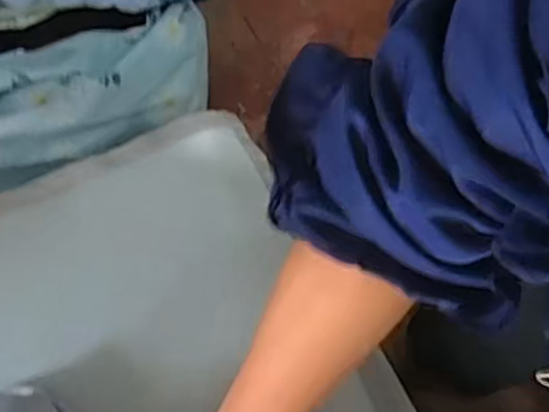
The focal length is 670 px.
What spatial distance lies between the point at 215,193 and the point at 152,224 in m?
0.081

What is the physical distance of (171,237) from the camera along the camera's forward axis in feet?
2.427

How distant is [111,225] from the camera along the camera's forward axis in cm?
74.1

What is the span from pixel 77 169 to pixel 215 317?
0.245m

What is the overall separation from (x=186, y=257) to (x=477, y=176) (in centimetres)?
50.3

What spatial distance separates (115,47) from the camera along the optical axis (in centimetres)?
76.8

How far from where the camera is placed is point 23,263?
711 millimetres

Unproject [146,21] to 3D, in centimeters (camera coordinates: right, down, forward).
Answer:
(-15.9, -22.9, 80.2)

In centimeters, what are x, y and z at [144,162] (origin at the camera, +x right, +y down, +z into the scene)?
(-15.7, -5.4, 78.9)

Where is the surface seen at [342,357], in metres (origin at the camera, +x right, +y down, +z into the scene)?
(0.034, 0.077, 0.356)

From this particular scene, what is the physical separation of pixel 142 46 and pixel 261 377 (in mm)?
503

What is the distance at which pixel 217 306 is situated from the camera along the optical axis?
724mm

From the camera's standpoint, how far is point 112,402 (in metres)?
0.696

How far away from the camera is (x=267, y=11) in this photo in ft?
4.873

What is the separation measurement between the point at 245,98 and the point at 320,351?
107.6cm

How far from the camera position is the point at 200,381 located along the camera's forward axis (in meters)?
0.713

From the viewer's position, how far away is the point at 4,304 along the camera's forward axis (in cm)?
69.5
